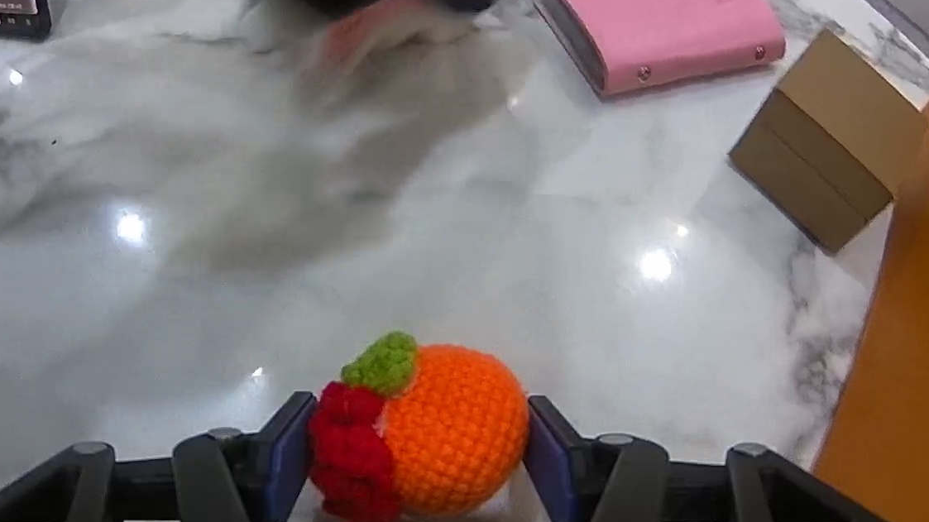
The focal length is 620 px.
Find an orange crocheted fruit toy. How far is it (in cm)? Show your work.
Position in the image: (421, 430)
Endpoints: (309, 430), (528, 426)
Apparent span = √((528 − 309)² + (430 − 426)²) = 219 px
Physical span ≈ 4.1 cm
Distance from the camera = focal length × physical span / apparent span = 620 × 4.1 / 219 = 11.6 cm
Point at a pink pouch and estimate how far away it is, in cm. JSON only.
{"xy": [641, 16], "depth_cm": 22.0}
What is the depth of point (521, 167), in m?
0.208
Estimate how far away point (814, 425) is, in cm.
16.7
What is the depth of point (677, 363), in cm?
17.7
